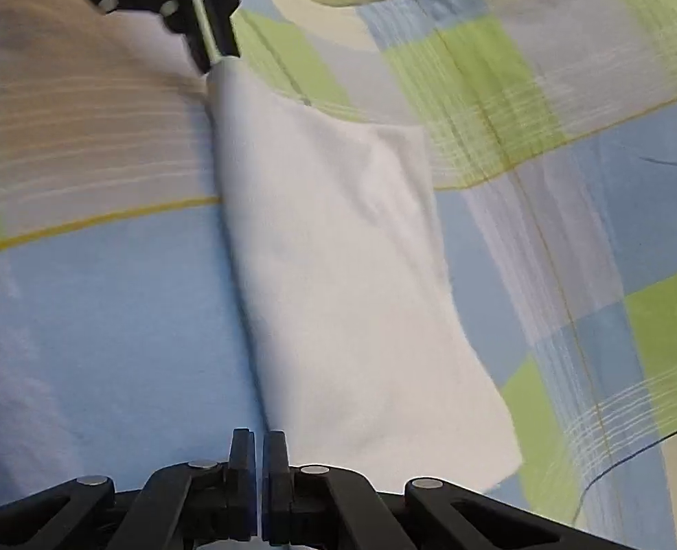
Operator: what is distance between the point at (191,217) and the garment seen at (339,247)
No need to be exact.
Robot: I get 0.08 m.
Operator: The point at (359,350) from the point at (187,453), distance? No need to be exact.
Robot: ~0.09 m
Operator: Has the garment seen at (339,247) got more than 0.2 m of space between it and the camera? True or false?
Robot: True
